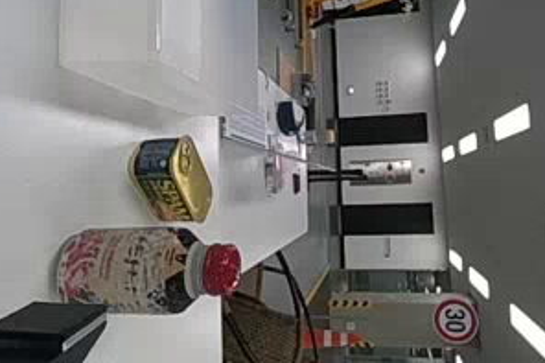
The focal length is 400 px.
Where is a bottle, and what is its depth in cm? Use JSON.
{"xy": [140, 271], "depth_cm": 28.2}
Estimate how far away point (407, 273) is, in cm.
805.8
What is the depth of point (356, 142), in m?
8.40
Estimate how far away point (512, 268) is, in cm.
461.6
